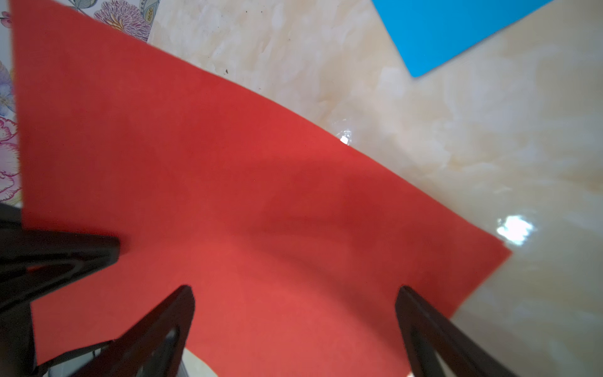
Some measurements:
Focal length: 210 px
<question>Tell me the horizontal and vertical moves to align the end effector with the blue paper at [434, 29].</question>
<answer>right 2.9 inches, then up 4.2 inches</answer>
<question>How deep is the red sheet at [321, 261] relative to the fingertips, in the gripper's pointing direction?</question>
<answer>1.3 inches</answer>
<question>For alignment with the red sheet, is a left correction of the hand required? (Y/N)</question>
<answer>N</answer>
